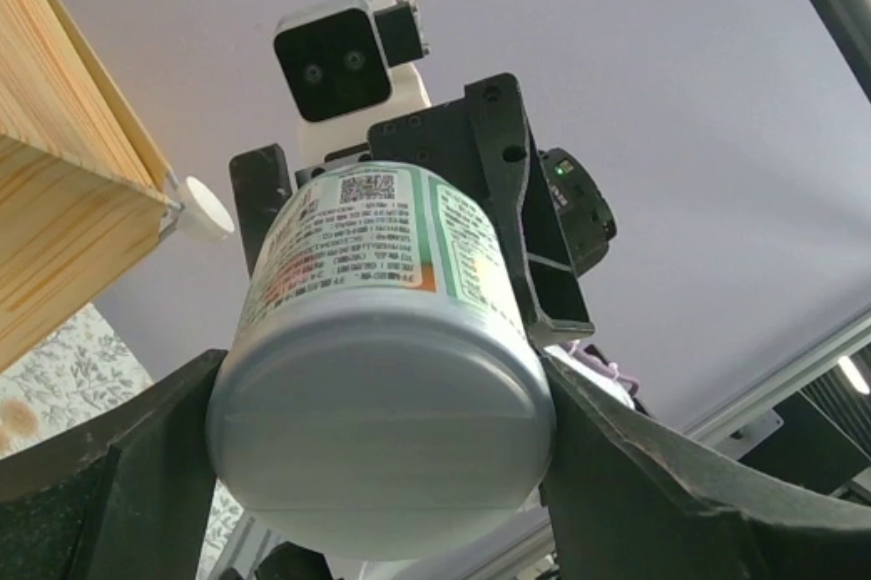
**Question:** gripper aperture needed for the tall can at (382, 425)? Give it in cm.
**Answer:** 6.4

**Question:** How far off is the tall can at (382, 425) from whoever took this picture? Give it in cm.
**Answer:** 11.8

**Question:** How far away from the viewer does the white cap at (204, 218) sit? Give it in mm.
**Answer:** 321

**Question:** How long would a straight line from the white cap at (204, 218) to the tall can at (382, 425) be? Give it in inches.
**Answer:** 9.0

